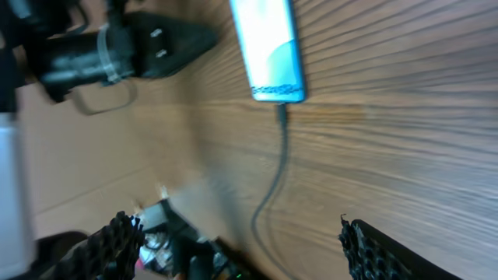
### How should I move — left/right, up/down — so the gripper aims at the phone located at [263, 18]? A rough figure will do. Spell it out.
Right: one centimetre; up: eight centimetres

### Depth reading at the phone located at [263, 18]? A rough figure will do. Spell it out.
Twenty-three centimetres

